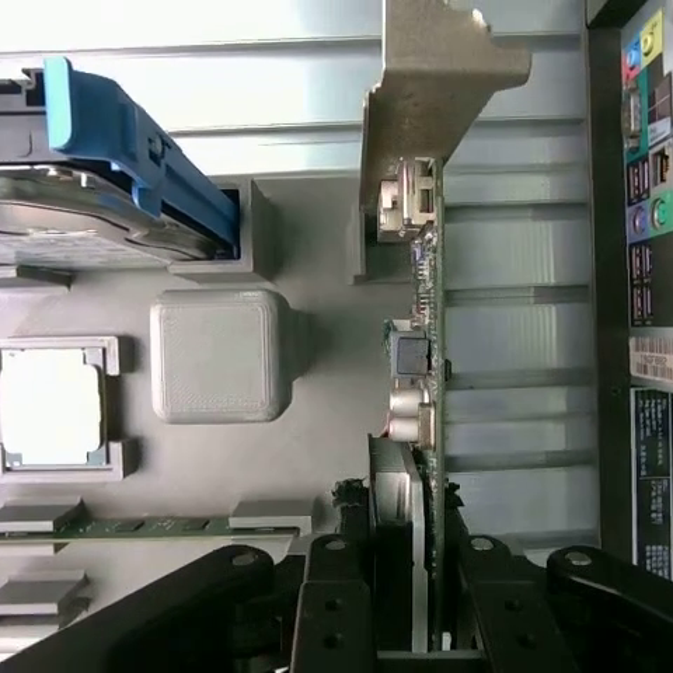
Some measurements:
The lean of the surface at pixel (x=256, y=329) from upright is 85°.
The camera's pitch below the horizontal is 88°.
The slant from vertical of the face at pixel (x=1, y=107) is 87°.
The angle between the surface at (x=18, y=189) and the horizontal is 69°.
